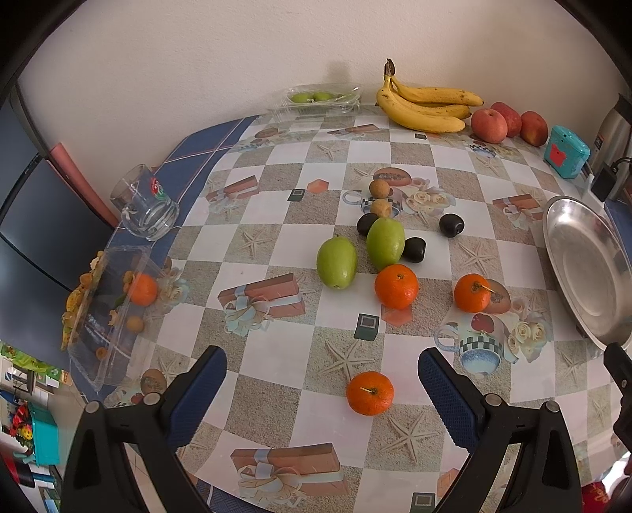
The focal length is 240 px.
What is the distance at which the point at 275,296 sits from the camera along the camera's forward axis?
24.9cm

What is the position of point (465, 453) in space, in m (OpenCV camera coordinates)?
(0.126, 0.153, 0.141)

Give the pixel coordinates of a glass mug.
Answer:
[144, 207]

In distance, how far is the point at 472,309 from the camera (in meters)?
0.188

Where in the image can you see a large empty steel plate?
(585,253)

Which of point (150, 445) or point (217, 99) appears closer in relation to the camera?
point (150, 445)

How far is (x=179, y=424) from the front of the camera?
0.198ft

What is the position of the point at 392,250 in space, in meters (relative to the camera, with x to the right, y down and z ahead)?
(0.067, -0.025, 0.218)

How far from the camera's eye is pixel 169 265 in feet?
1.004

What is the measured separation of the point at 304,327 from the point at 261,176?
25.4 centimetres

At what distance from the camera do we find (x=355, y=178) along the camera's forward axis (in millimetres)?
314

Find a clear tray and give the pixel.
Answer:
(107, 308)

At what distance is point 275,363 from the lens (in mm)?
216

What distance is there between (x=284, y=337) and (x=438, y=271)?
16.9 cm

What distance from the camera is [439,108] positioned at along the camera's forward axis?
1.103 feet

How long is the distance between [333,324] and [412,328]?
0.242ft

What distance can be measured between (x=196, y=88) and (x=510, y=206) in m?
0.746

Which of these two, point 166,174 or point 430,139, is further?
point 166,174

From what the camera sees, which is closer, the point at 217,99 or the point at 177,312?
the point at 177,312

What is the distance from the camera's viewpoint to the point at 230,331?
0.240m
